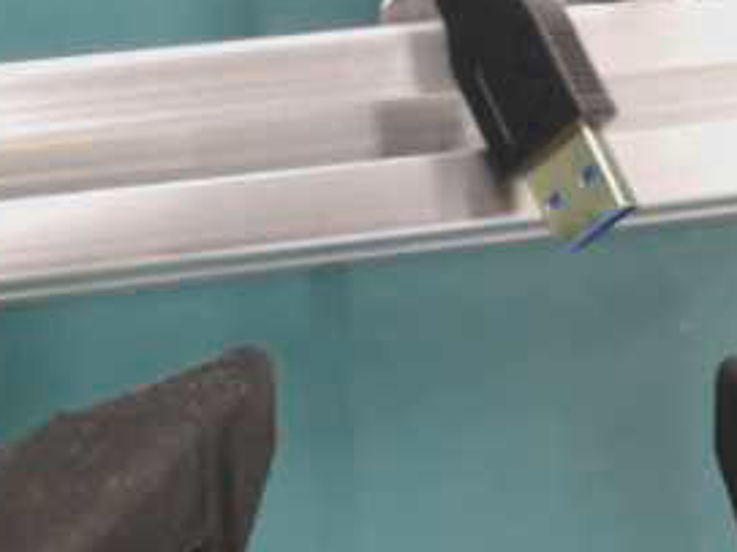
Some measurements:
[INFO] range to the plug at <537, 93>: 225mm.
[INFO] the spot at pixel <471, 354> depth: 264mm.
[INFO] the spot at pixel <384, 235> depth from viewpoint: 239mm.
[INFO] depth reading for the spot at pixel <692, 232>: 268mm.
